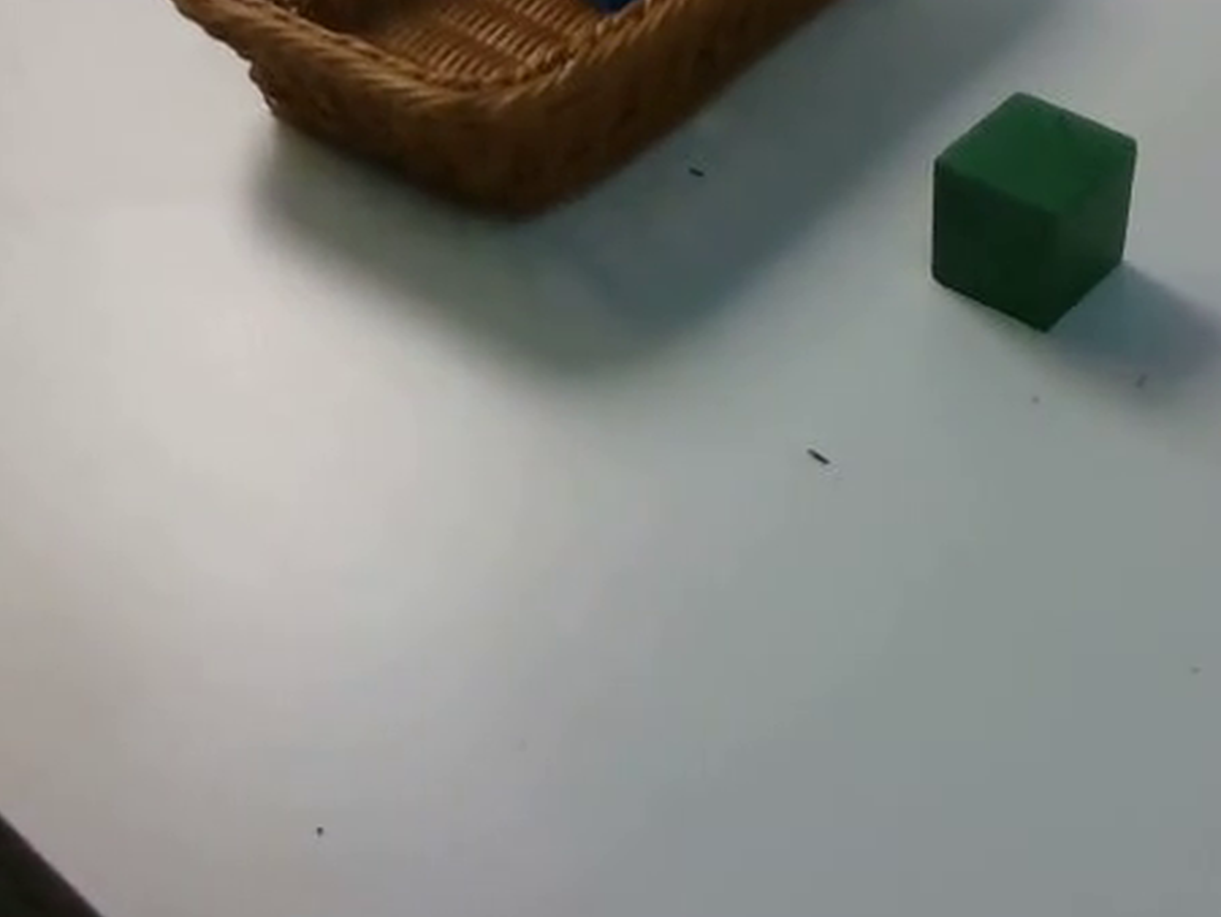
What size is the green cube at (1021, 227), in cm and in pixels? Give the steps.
Real span ≈ 6.7 cm
Endpoints: (988, 303), (1072, 115)
Apparent span = sqrt((1072 - 988)^2 + (303 - 115)^2) = 206 px
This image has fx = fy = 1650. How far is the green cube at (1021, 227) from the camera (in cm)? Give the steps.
Depth = focal length * real span / apparent span = 1650 * 6.7 / 206 = 53.7 cm
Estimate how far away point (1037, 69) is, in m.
0.670
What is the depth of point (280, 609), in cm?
50.6
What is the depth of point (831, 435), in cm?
54.6
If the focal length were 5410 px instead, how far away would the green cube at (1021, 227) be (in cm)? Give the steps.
Depth = focal length * real span / apparent span = 5410 * 6.7 / 206 = 176.0 cm
